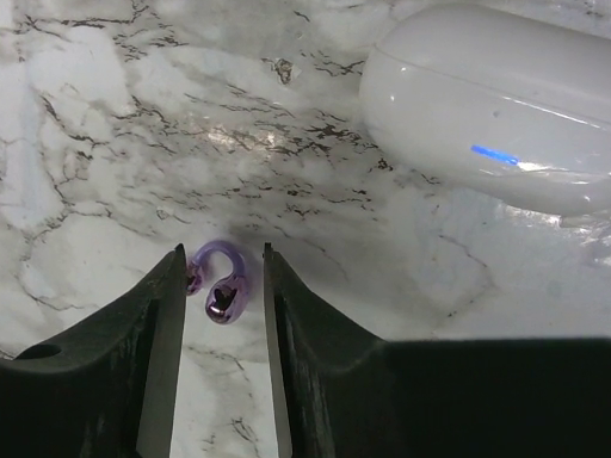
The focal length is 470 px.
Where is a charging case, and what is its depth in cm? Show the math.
Pixel: (495, 101)
Edges: (478, 190), (523, 18)
Size in pixels = √((523 - 478)² + (190 - 18)²) = 178 px
True size ≈ 3.8 cm
Depth = focal length × true size / size in pixels = 470 × 3.8 / 178 = 10.0 cm
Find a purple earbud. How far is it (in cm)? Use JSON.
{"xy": [228, 297], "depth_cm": 16.1}
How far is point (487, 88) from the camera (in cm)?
9.8
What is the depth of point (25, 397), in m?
0.05
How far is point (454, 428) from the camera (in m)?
0.03
